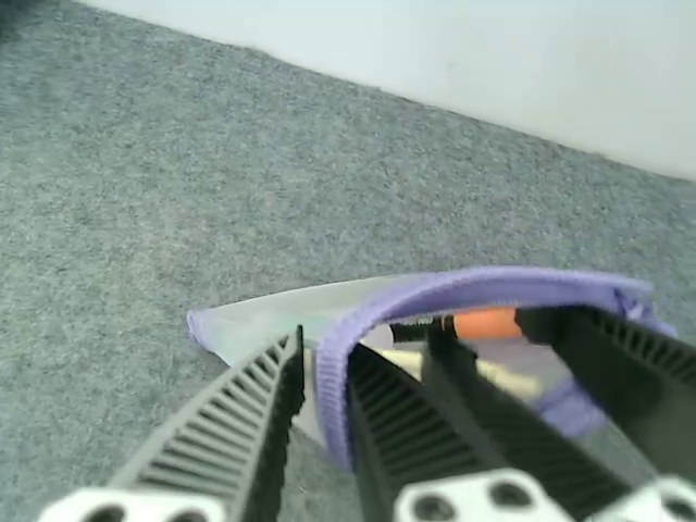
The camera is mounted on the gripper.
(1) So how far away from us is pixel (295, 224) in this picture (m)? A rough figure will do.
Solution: Approximately 0.35m.
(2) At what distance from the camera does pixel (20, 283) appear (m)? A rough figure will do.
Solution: Approximately 0.29m.
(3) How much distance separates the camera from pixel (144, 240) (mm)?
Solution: Approximately 320mm.
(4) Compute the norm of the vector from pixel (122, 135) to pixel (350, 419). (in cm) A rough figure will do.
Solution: Approximately 32cm.
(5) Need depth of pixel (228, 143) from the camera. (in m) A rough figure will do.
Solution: Approximately 0.37m.
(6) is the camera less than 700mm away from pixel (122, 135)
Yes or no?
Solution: Yes.
